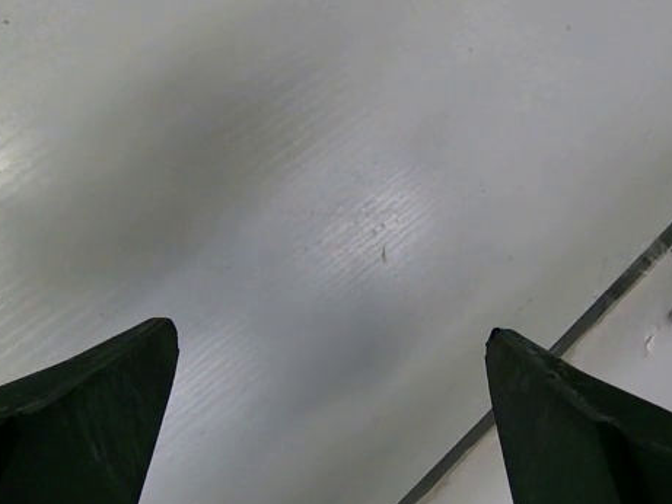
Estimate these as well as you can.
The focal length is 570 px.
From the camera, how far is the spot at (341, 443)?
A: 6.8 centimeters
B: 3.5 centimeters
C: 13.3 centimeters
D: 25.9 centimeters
D
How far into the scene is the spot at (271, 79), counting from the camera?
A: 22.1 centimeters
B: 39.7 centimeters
A
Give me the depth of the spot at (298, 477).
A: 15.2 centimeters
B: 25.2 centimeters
B
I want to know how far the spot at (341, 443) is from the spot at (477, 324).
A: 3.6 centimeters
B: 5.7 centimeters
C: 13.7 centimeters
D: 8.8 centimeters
D
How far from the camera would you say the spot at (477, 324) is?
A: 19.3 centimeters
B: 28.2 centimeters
B
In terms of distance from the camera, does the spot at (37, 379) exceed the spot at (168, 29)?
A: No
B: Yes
A
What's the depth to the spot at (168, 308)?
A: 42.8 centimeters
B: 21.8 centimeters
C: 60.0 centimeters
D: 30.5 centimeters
B
